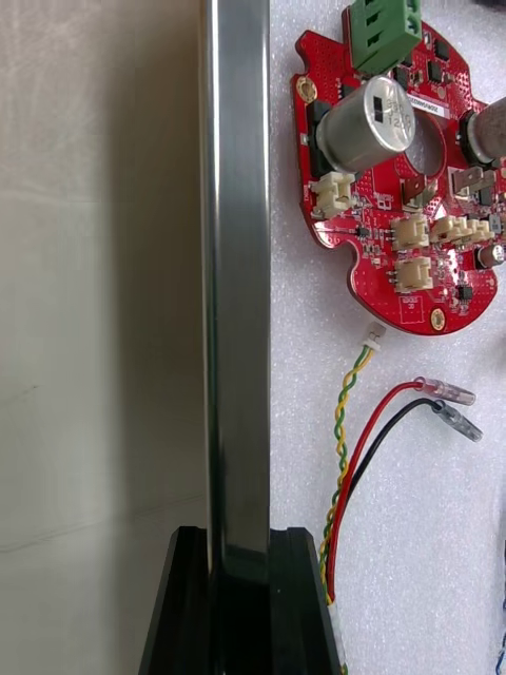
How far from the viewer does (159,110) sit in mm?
117

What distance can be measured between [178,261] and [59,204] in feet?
0.116

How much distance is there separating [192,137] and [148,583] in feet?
0.460

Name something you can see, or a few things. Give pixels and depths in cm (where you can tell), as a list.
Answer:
- twisted yellow cable (344,443)
- circuit board (401,178): 16.3 cm

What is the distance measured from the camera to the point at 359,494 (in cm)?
18.0

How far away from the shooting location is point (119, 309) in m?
0.119

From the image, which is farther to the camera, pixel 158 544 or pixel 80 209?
pixel 158 544

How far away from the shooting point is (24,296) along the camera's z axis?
106mm

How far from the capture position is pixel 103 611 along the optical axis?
0.412 ft

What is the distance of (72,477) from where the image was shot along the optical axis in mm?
117

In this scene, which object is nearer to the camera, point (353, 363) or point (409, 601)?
point (353, 363)

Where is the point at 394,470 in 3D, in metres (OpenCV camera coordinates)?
(0.069, 0.061, 0.189)

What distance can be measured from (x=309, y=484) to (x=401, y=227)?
107 millimetres

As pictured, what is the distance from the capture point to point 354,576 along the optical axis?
7.18 inches

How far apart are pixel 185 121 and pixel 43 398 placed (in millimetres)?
88

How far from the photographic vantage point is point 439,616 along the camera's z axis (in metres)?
0.211

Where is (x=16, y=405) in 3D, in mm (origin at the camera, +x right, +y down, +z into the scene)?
(-61, 18, 110)
